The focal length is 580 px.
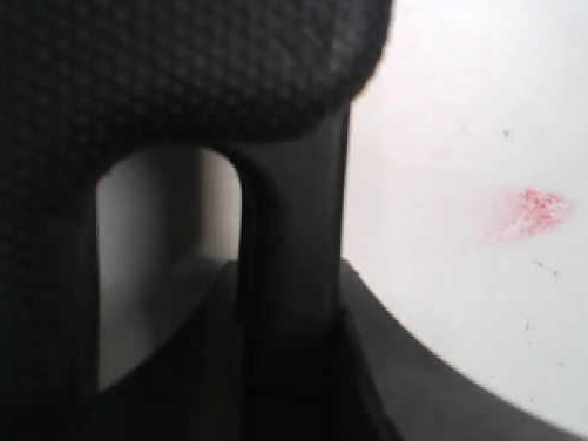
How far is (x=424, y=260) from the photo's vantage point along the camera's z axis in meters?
0.14

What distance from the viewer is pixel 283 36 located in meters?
0.06

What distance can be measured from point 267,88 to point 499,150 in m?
0.09

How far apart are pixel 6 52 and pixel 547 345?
151 millimetres

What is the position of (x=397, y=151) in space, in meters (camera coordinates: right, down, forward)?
(0.024, -0.016, 0.134)

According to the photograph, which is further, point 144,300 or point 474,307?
point 474,307

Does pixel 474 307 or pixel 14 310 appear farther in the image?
pixel 474 307

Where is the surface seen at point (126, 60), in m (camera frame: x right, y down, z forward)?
(-0.018, -0.017, 0.061)

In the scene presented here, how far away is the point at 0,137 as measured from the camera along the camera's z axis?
0.06 meters

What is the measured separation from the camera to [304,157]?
0.276ft

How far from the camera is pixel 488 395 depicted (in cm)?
7.2

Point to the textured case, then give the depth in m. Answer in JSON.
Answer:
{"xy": [143, 22], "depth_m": 0.059}

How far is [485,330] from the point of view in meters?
0.15

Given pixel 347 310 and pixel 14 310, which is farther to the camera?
pixel 347 310

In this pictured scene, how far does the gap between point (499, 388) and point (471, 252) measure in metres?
0.04

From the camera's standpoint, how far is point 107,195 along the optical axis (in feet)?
0.39

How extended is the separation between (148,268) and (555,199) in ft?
0.33

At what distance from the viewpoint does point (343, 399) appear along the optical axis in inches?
3.38
